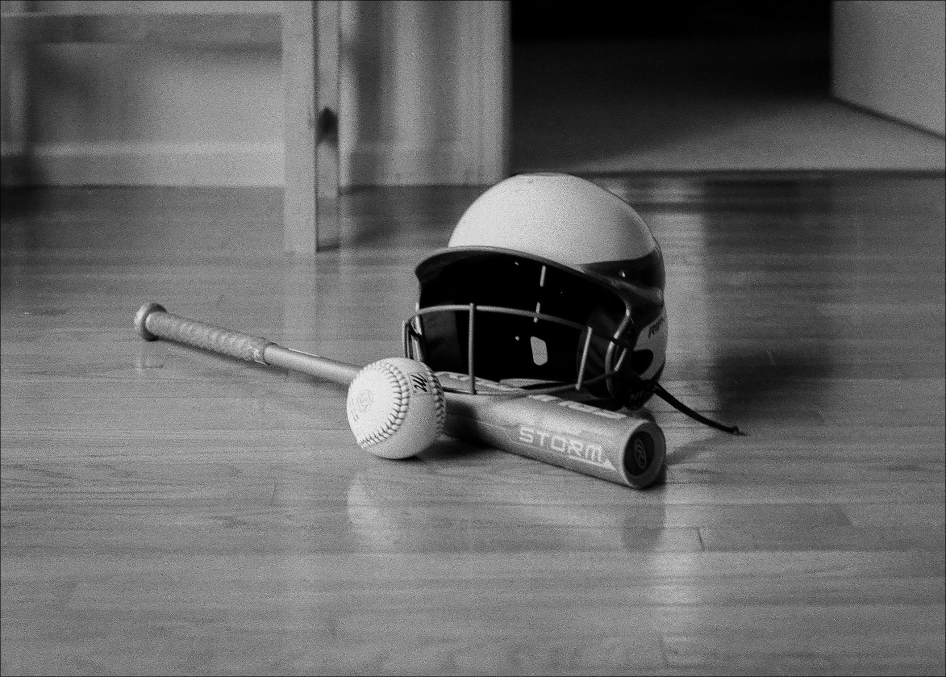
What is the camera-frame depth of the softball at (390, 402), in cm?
275.7
